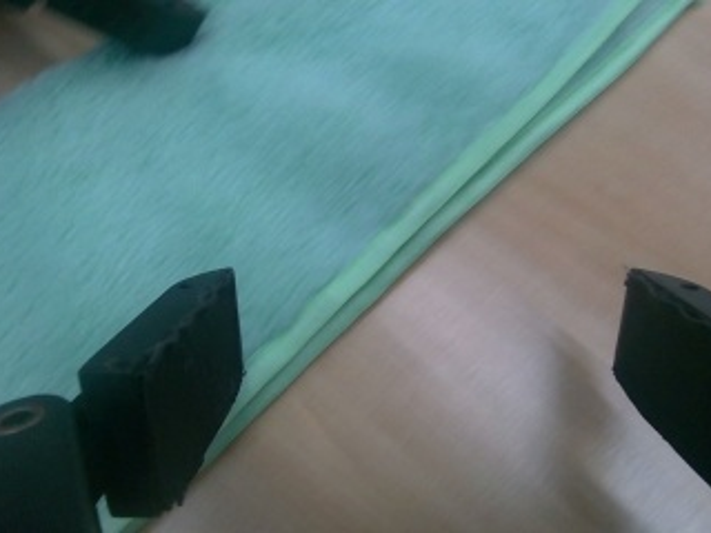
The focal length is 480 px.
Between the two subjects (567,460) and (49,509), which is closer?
(49,509)

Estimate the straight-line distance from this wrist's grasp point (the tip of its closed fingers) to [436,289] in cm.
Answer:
1.2

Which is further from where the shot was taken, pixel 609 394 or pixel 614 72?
pixel 614 72

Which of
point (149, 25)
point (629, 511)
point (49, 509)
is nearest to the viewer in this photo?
point (49, 509)

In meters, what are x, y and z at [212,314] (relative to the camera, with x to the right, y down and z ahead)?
(-0.023, 0.008, 0.079)

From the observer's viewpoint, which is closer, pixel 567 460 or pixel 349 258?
pixel 567 460

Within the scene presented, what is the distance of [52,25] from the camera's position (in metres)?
0.18

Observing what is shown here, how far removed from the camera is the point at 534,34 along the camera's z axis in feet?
0.51

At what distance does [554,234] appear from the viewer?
125mm

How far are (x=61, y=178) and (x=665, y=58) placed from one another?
7.53 inches

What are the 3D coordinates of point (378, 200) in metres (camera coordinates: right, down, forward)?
(0.007, -0.018, 0.135)

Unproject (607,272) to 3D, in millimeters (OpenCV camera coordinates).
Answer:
(64, 1, 119)

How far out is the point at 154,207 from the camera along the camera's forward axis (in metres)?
0.14

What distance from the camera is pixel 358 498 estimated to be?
4.13 inches

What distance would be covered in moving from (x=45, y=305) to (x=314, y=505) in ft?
0.29

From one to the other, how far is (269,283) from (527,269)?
6.7 cm

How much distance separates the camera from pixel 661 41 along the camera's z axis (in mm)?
149

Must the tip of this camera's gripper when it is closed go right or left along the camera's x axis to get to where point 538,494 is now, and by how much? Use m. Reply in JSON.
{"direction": "right", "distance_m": 0.023}

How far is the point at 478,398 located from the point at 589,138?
0.08m

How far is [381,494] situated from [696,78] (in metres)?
0.15

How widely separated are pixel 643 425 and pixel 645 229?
51mm

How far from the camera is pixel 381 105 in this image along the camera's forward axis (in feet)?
0.49

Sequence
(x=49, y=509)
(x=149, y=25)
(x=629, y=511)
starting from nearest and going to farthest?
1. (x=49, y=509)
2. (x=629, y=511)
3. (x=149, y=25)

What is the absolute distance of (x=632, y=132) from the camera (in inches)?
5.33

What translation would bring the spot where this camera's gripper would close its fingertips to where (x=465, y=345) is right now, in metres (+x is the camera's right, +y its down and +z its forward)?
(0.011, 0.013, 0.004)

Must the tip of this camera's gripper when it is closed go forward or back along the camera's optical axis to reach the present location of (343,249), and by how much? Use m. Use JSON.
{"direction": "forward", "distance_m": 0.019}

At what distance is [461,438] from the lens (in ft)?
0.35
